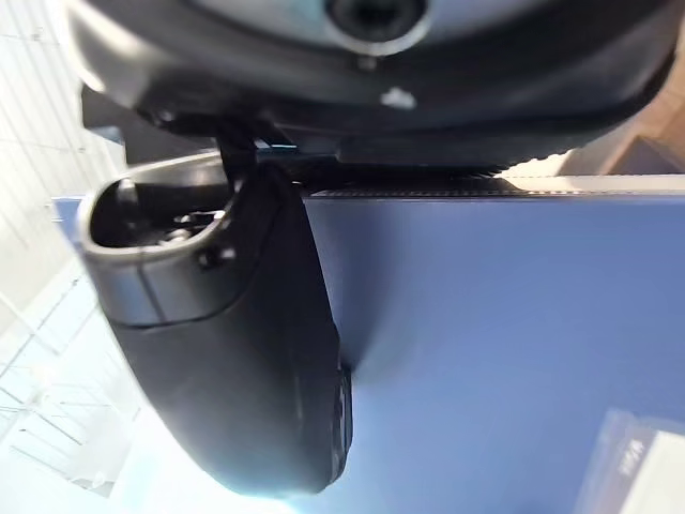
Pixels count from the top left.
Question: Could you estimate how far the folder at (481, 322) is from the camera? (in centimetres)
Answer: about 10.0 cm

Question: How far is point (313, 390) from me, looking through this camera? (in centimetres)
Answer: about 7.6 cm

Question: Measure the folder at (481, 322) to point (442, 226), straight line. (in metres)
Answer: about 0.034 m

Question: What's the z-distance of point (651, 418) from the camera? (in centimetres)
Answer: about 11.0 cm

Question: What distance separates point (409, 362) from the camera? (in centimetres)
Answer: about 11.1 cm

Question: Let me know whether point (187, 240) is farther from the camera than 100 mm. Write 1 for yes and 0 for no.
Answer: 0

